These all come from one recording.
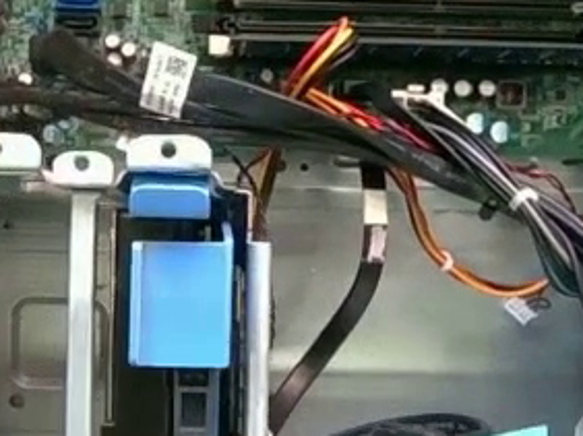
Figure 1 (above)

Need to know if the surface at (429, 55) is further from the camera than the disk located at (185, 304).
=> Yes.
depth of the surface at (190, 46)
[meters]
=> 0.308 metres.
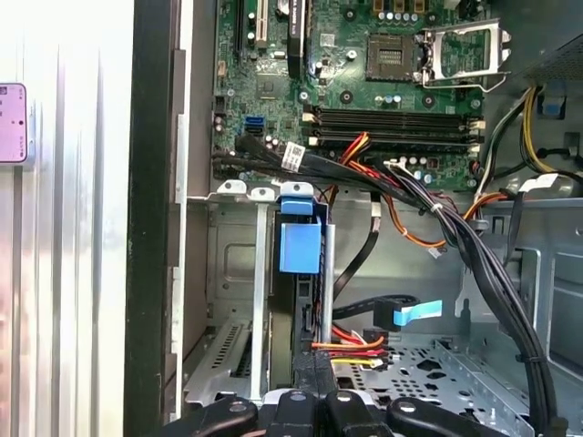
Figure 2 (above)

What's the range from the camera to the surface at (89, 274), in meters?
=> 0.350 metres.
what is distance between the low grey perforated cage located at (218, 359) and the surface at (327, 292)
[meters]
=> 0.105 metres.
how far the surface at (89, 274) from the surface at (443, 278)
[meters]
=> 0.344 metres.
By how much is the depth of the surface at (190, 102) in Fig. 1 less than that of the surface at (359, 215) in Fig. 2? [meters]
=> 0.106 metres.
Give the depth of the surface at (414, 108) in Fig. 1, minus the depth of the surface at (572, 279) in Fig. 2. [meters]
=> 0.071 metres.
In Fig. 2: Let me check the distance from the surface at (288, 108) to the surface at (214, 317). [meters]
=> 0.209 metres.
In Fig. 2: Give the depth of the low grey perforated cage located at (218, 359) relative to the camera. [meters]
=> 0.254 metres.
